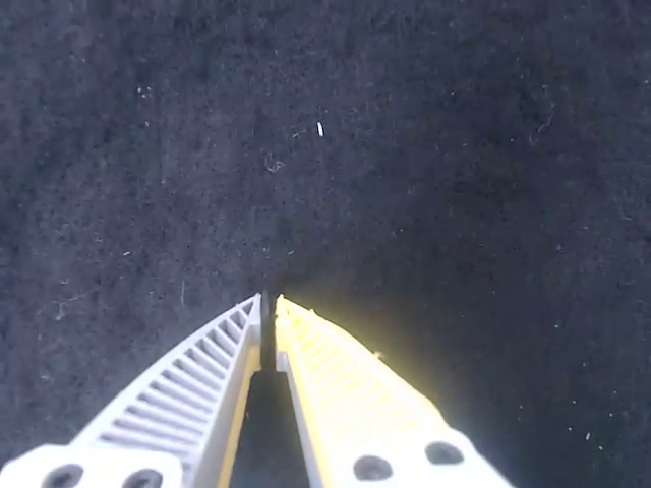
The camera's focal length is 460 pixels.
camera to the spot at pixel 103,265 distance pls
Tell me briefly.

The camera is 12.9 cm from the spot at pixel 103,265.

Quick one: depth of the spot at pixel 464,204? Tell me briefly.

14.1 cm, roughly.

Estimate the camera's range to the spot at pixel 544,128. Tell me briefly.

Roughly 14.5 cm.

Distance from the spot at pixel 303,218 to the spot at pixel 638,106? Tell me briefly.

Around 11.4 cm.

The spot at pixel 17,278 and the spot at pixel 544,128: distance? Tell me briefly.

It comes to 16.1 cm.

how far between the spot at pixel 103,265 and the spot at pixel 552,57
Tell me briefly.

15.0 cm or so.

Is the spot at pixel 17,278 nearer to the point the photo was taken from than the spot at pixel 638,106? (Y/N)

Y

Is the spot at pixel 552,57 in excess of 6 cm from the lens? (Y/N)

Y

